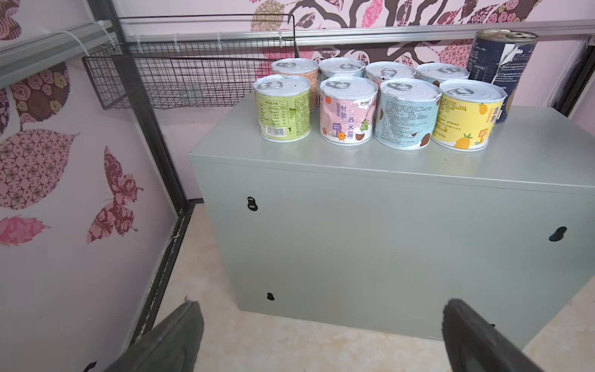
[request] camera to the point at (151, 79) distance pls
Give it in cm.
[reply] 61.8 centimetres
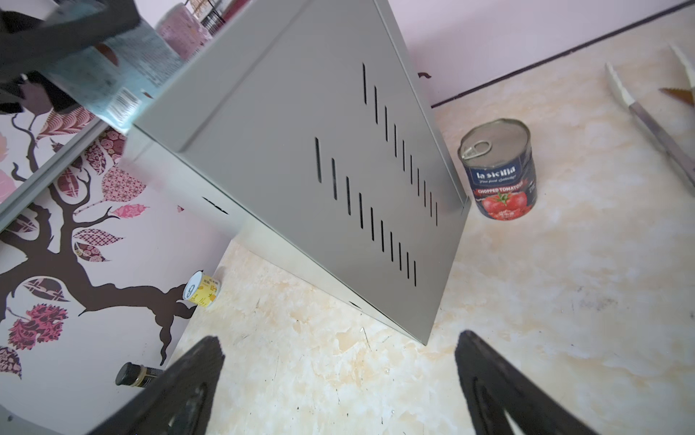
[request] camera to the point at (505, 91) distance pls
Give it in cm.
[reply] 46.4 centimetres
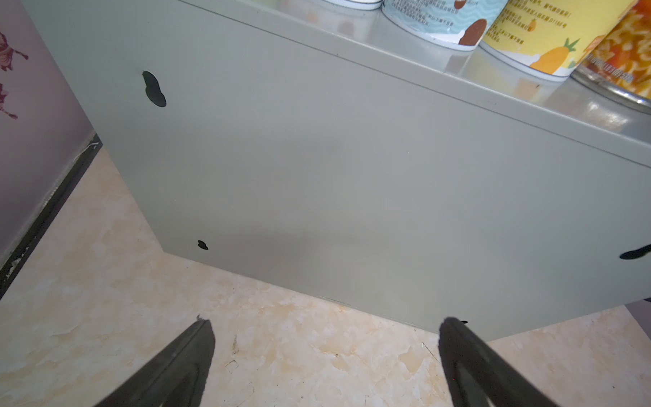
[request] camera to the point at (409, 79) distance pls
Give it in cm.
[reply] 13.1 centimetres
